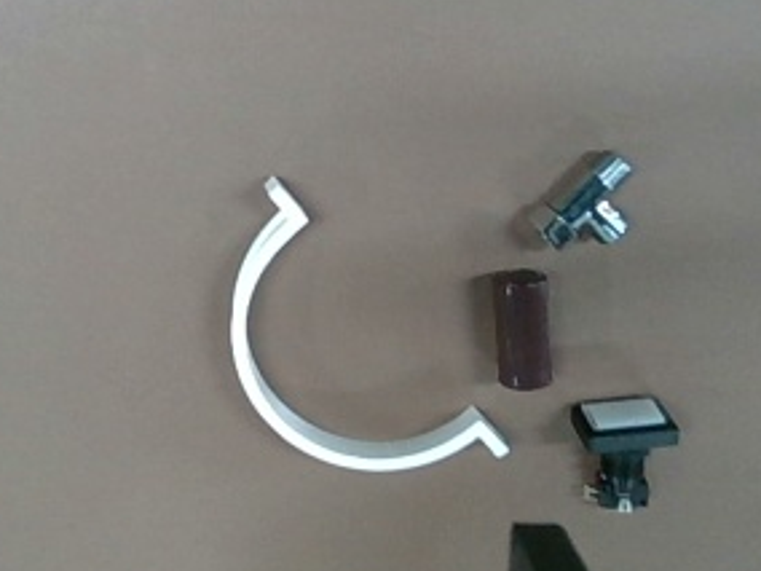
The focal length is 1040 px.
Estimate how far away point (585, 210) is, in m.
0.552
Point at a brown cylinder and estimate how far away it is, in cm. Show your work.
Position in the image: (518, 290)
Edges: (519, 269), (523, 389)
Apparent size = sqrt((523 - 519)^2 + (389 - 269)^2) = 120 px
Real size: about 6.6 cm
Distance = focal length * real size / apparent size = 1040 * 6.6 / 120 = 57.2 cm
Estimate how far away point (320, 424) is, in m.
0.593
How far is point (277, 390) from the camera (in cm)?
58.9
